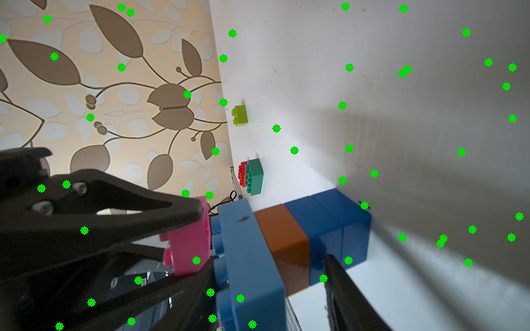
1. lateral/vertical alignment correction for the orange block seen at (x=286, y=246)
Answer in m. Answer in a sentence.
The horizontal and vertical correction to target the orange block seen at (x=286, y=246) is 0.008m right and 0.024m up.
